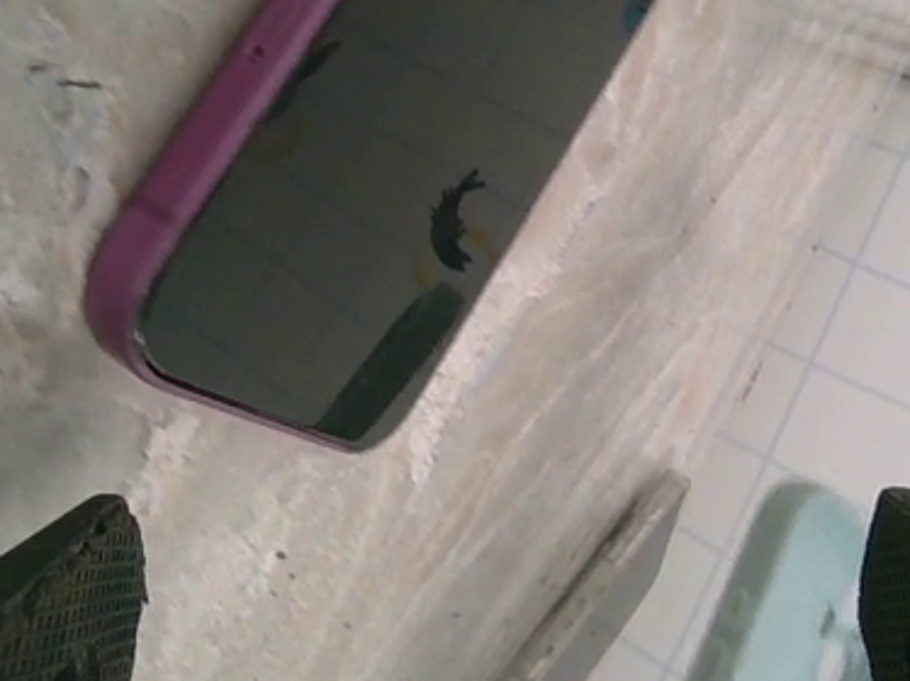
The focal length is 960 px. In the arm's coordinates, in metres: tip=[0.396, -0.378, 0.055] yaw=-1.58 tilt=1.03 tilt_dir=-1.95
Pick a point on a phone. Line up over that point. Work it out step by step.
Phone: at (322, 222)
Going straight down, the gripper lands at: (229, 377)
Error right in the picture ≈ 0.018 m
Error up in the picture ≈ 0.009 m
Picture right, in the arm's axes = (cos(yaw), sin(yaw)) = (cos(-1.58), sin(-1.58)) = (-0.009, -1.000)
Picture up, in the arm's axes = (-sin(yaw), cos(yaw)) = (1.000, -0.009)
Move = error right · picture right + error up · picture up = 0.018 · (-0.009, -1.000) + 0.009 · (1.000, -0.009) = (0.009, -0.018) m
Goal = tip + move = (0.396, -0.378) + (0.009, -0.018) = (0.405, -0.396) m
Length of the move = √(0.009² + (-0.018)²) = 0.02012 m
Lined up already (within 0.02 m)? 0.02012 ≥ 0.02, so no
